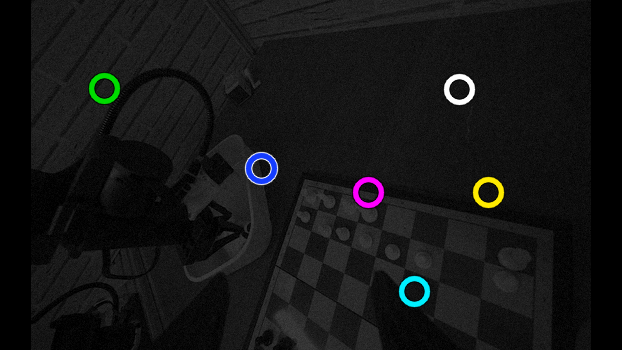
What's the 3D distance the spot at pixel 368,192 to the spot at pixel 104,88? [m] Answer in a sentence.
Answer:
Taking depth into account, the spot at pixel 368,192 and the spot at pixel 104,88 are 0.666 m apart.
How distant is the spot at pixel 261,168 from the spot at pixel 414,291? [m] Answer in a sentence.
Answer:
The direct distance between the spot at pixel 414,291 and the spot at pixel 261,168 works out to 0.327 m.
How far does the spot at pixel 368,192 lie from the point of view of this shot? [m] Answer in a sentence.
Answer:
The distance from the camera to the spot at pixel 368,192 is 0.273 m.
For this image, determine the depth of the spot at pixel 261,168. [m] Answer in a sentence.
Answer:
The picture puts the spot at pixel 261,168 at a depth of 0.431 m.
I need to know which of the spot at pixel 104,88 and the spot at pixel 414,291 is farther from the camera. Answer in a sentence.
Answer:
Of the two, the spot at pixel 104,88 and the spot at pixel 414,291, the farther is the spot at pixel 104,88.
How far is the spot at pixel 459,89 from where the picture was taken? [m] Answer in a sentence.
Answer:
In this image, the depth of the spot at pixel 459,89 is roughly 0.279 m.
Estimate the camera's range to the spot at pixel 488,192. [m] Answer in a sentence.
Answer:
The distance from the camera to the spot at pixel 488,192 is 0.218 m.
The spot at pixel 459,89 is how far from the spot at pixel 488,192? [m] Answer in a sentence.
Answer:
The distance from the spot at pixel 488,192 to the spot at pixel 459,89 is 0.146 m.
